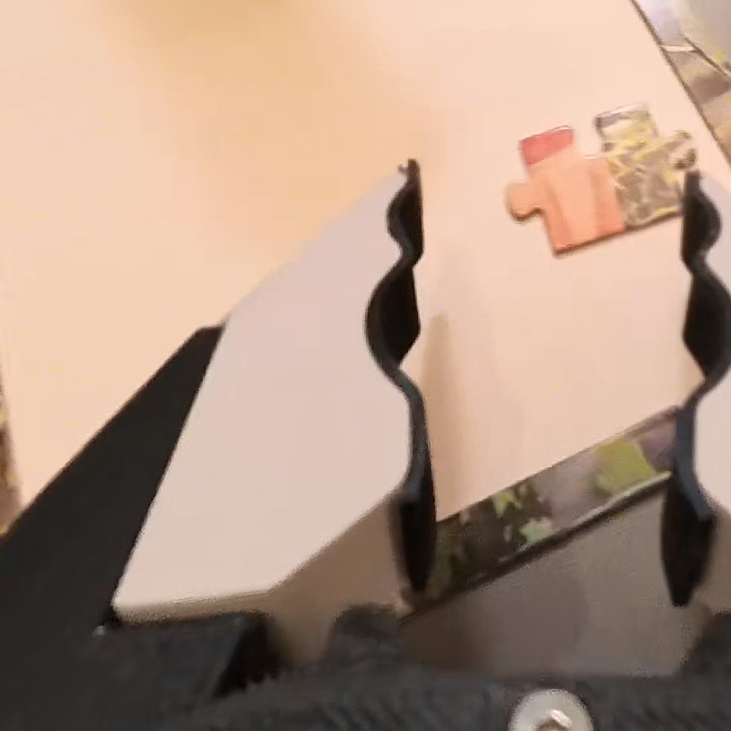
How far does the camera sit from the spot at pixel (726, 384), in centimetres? Around 7.7 centimetres.
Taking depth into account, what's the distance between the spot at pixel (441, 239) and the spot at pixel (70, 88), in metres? Around 0.124 metres.
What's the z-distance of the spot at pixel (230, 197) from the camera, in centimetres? Approximately 20.3 centimetres.
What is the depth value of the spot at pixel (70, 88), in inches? Estimated at 9.0 inches.
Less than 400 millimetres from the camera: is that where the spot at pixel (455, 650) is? yes
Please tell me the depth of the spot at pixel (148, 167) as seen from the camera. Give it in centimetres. 21.4 centimetres from the camera.
